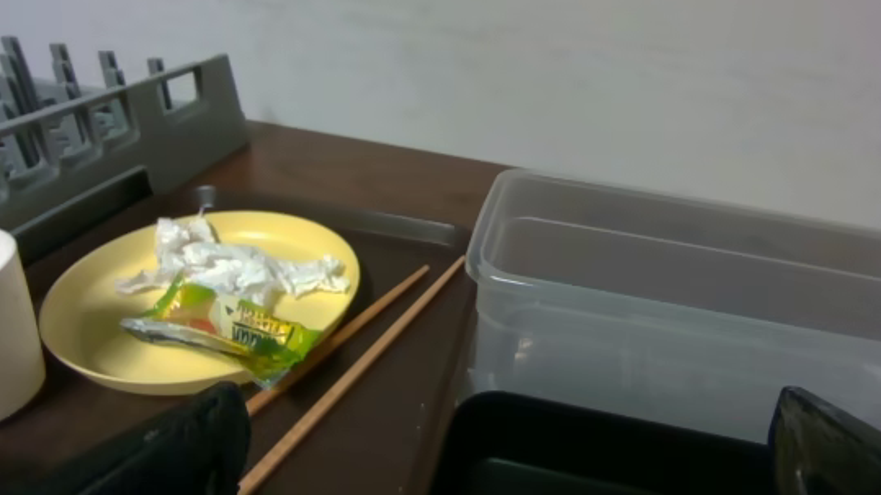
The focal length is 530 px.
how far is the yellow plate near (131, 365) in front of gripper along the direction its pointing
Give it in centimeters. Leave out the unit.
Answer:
17.2
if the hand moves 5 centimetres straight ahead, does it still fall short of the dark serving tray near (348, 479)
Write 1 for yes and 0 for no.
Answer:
1
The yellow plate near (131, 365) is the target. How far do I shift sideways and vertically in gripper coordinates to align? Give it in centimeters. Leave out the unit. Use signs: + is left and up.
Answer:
[21.5, -12.1]
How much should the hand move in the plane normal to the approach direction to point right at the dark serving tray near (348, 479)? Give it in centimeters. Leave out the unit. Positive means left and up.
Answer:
[7.5, -14.2]
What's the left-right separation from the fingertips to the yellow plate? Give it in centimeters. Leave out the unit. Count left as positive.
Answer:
21.5
